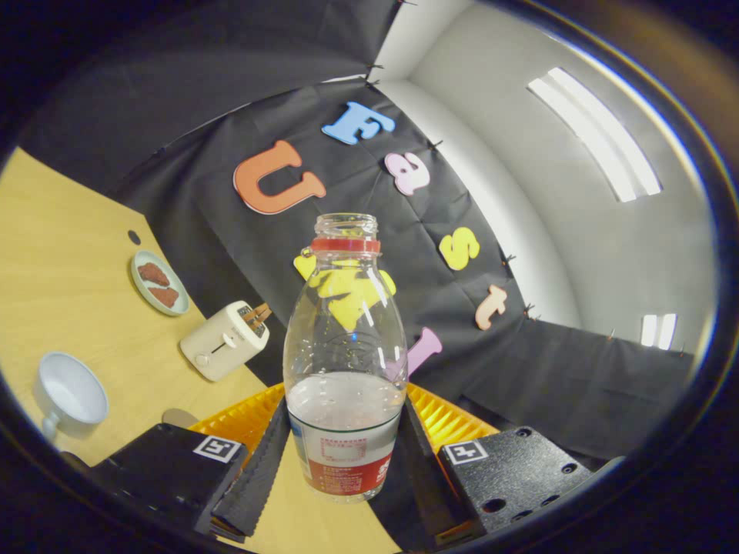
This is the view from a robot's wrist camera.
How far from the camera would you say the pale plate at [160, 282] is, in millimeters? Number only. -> 477
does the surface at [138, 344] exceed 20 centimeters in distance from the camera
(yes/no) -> yes
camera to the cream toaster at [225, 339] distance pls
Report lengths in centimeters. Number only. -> 41.5
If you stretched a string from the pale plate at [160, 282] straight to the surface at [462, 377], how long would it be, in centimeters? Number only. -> 131.1
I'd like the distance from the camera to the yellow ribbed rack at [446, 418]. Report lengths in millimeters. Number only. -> 89
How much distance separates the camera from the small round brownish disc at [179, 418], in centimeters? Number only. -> 24.4
